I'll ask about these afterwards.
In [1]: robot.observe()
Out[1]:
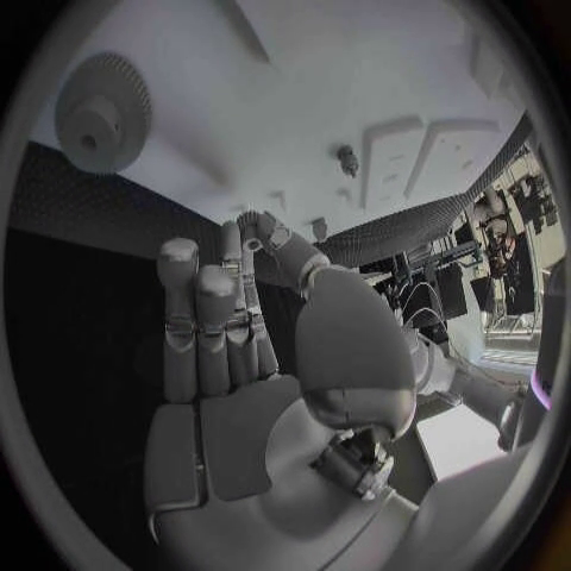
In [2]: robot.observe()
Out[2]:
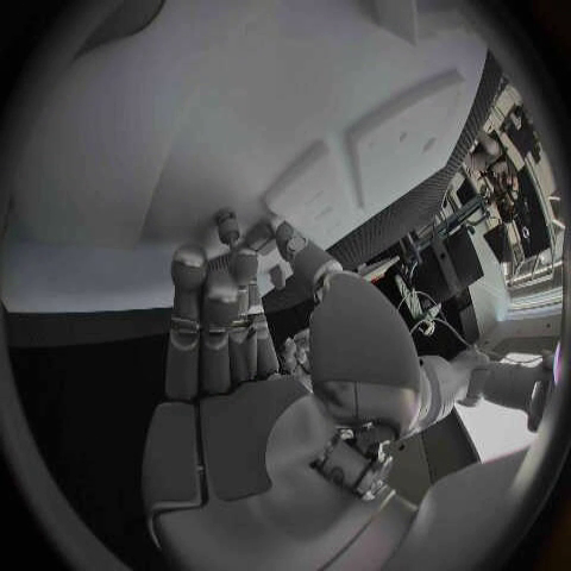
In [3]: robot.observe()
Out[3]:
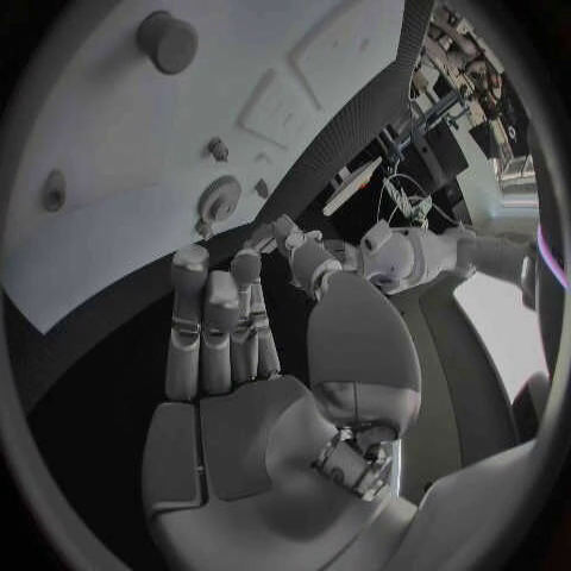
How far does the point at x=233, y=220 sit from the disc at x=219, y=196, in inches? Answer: ~4.7 inches
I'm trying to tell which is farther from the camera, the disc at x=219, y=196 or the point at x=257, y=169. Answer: the point at x=257, y=169
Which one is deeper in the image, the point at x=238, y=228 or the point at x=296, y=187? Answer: the point at x=296, y=187
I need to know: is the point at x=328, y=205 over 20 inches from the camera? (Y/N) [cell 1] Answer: N
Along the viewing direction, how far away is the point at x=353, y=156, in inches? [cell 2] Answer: ~3.5 inches
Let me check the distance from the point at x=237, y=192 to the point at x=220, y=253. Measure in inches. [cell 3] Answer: ~8.5 inches
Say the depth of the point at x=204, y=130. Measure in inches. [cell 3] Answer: ~3.9 inches
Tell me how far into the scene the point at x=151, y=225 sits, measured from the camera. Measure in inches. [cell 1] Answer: ~5.3 inches
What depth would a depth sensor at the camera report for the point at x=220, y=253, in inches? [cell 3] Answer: ~14.9 inches
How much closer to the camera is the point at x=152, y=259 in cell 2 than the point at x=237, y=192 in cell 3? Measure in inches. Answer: 3.5 inches
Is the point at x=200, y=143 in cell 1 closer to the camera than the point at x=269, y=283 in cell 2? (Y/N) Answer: Y
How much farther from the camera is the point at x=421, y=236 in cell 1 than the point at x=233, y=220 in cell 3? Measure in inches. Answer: 3.4 inches
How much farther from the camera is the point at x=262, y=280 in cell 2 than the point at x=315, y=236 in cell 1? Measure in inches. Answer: 1.4 inches
